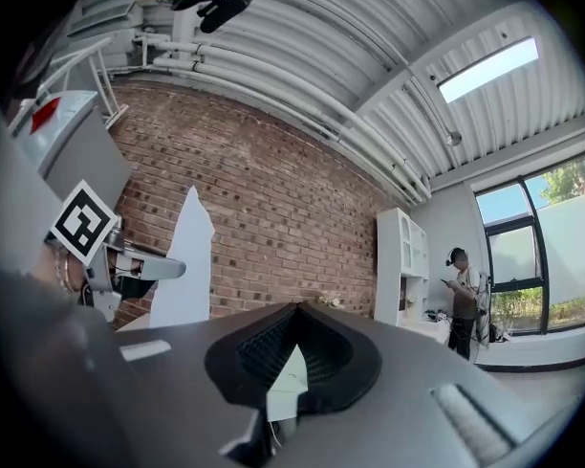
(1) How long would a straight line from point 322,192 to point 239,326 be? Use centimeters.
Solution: approximately 127.9cm
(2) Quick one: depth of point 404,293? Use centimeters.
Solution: approximately 143.6cm
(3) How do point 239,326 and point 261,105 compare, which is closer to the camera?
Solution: point 239,326
